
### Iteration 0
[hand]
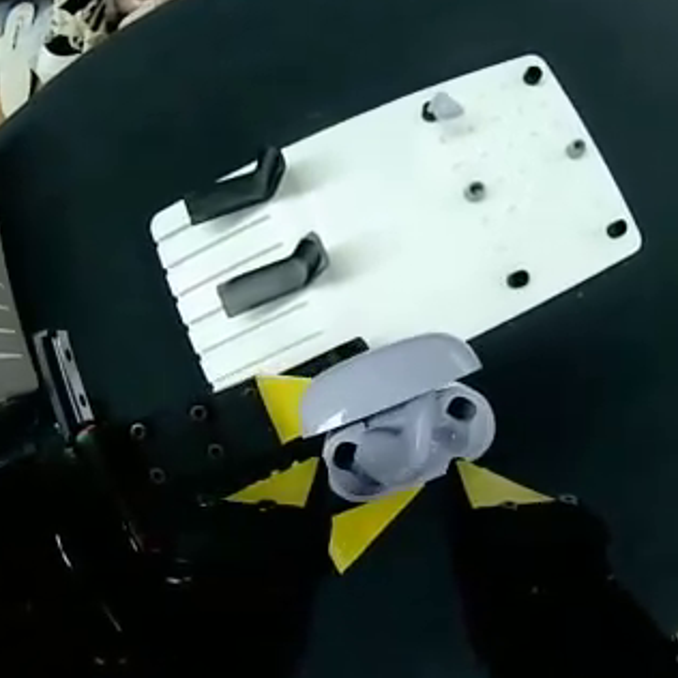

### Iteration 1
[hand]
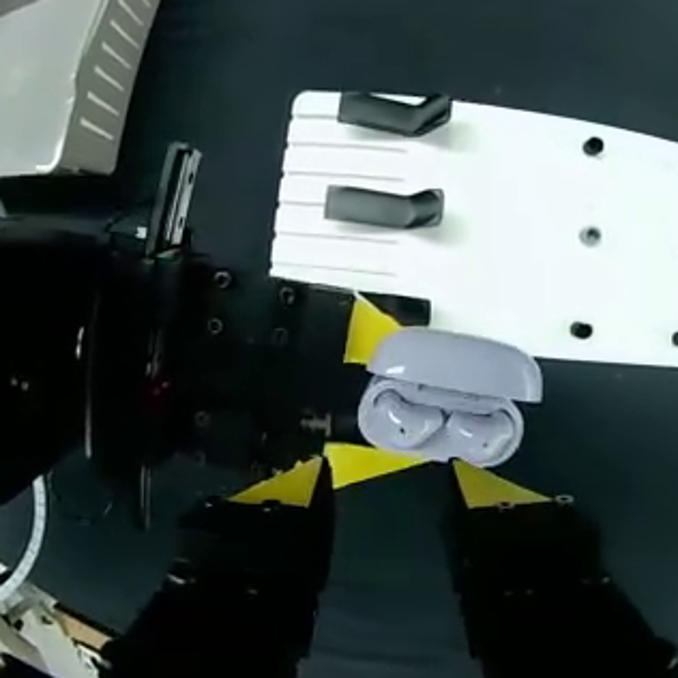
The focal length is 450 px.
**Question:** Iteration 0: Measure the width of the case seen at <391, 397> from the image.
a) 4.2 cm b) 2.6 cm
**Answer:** a

